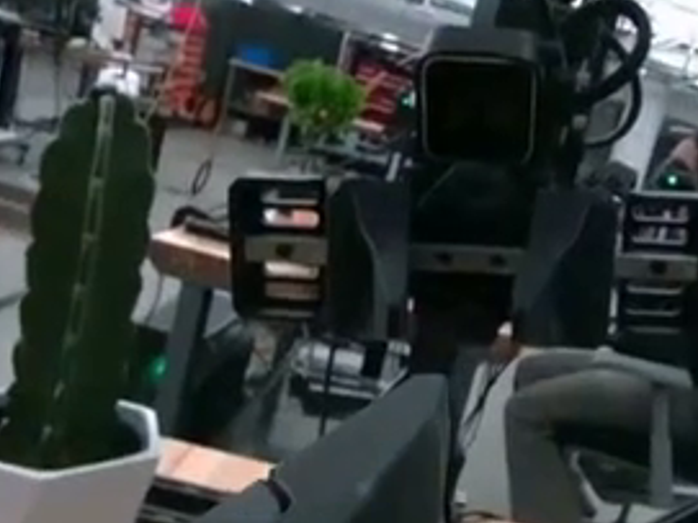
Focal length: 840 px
Prompt: Guess how far the surface at (114, 65) is from the lens. Use centimeters.
Response: About 567.2cm.

Prompt: Of the surface at (640, 292) and the surface at (199, 117), which one is farther from the camera?
Response: The surface at (199, 117).

Prompt: Would you say the surface at (542, 225) sits under 43cm away from the camera? (Y/N)
Response: Y.

Prompt: 40cm: is the surface at (647, 271) farther than that from the camera? (Y/N)
Response: N.

Prompt: In three-dimensional space, how far apart are the surface at (647, 271) and the surface at (199, 117) (centimeters)?
Response: About 545.5cm.

